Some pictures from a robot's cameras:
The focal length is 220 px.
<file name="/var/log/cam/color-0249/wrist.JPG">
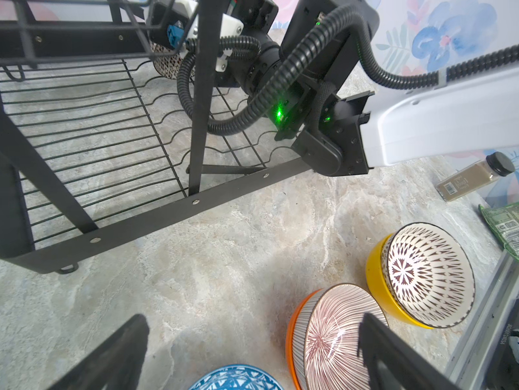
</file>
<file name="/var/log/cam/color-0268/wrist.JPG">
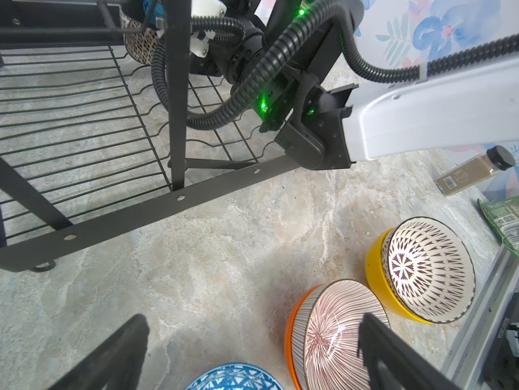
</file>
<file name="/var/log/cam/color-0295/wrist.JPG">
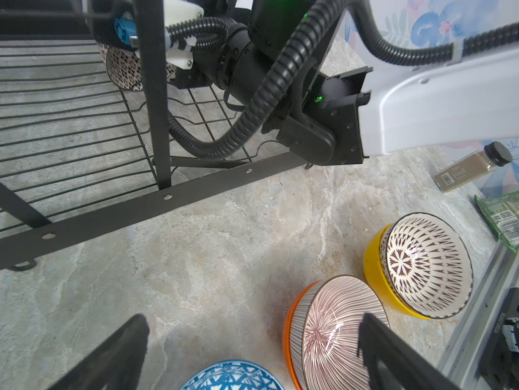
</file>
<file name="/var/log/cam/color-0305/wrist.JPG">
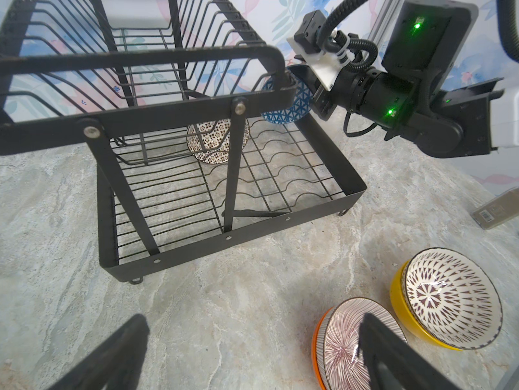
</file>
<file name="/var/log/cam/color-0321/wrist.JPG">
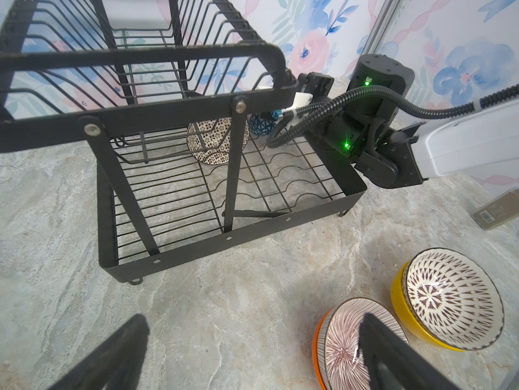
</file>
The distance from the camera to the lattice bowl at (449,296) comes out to 12.7 inches.
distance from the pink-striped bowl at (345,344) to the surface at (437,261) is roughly 7.2 inches
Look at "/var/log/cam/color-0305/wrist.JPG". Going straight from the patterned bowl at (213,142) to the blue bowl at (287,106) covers 11.3 inches.
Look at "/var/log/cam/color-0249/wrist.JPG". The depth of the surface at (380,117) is 7.7 inches.
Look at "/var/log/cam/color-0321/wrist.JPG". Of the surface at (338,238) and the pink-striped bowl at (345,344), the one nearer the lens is the pink-striped bowl at (345,344).
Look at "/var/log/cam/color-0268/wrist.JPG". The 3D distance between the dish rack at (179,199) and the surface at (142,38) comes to 7.2 inches.
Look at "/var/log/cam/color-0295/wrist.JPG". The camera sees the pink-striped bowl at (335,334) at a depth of 9.6 inches.
